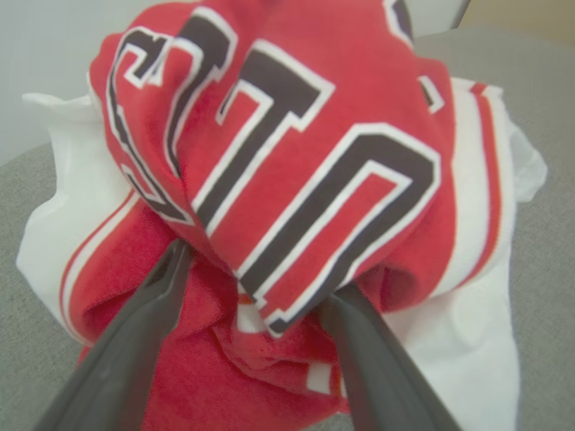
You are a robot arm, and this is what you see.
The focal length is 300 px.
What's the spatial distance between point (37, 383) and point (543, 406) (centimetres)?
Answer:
I'd say 25.5 cm.
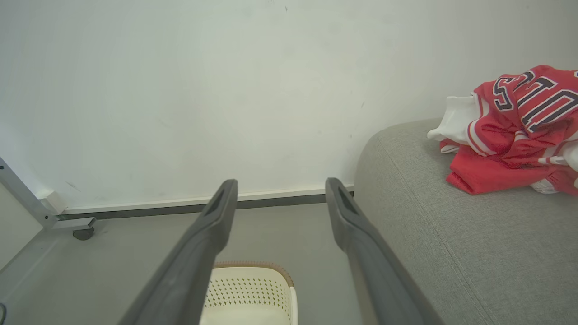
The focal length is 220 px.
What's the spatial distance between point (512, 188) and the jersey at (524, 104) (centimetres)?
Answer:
I'd say 10.7 cm.
